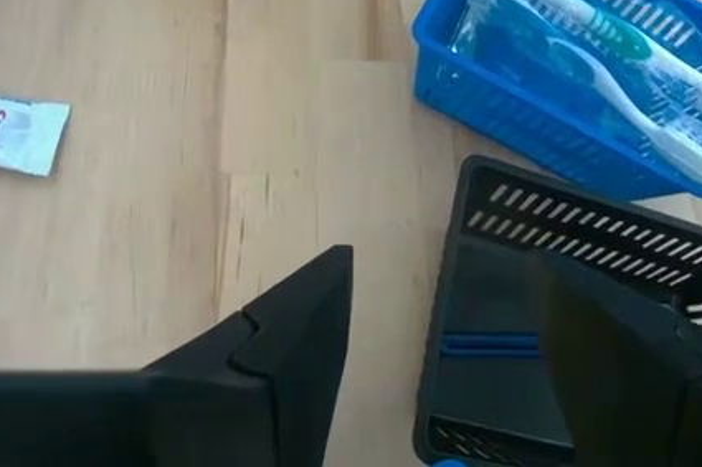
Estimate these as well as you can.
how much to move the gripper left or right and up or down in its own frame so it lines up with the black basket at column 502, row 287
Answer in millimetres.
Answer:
Move 37 millimetres right and 83 millimetres down.
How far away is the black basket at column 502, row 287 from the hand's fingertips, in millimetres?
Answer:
It's 152 millimetres.
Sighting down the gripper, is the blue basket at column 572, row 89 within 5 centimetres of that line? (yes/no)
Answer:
No
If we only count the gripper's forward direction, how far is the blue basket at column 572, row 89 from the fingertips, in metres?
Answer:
0.170 metres from the fingertips.
